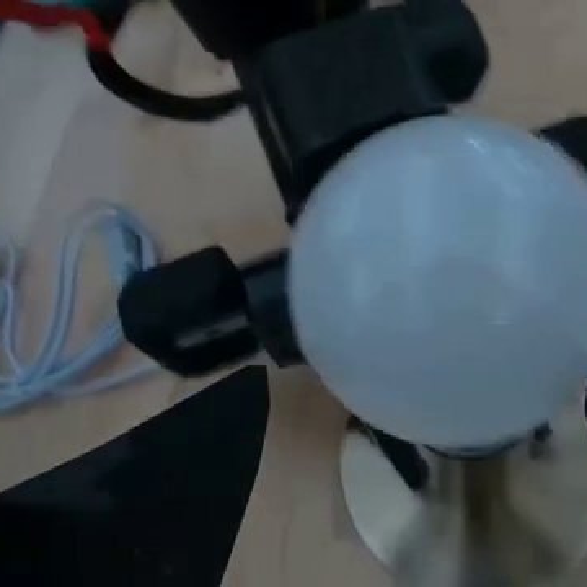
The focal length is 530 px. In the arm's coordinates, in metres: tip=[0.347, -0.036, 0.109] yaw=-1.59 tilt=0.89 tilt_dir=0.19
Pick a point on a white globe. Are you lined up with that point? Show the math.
White globe: at (452, 302)
Where the gripper would land if lowered vertically: (425, 386)
Error right in the picture ≈ 0.008 m
Error up in the picture ≈ 0.007 m
Picture right, in the arm's axes = (cos(yaw), sin(yaw)) = (cos(-1.59), sin(-1.59)) = (-0.019, -1.000)
Picture up, in the arm's axes = (-sin(yaw), cos(yaw)) = (1.000, -0.019)
Move = error right × picture right + error up × picture up = 0.008 × (-0.019, -1.000) + 0.007 × (1.000, -0.019) = (0.007, -0.008) m
Target = tip + move = (0.347, -0.036) + (0.007, -0.008) = (0.354, -0.044) m
Length of the move = √(0.007² + (-0.008)²) = 0.011 m
Lined up (within 0.02 m)? 0.011 < 0.02, so yes
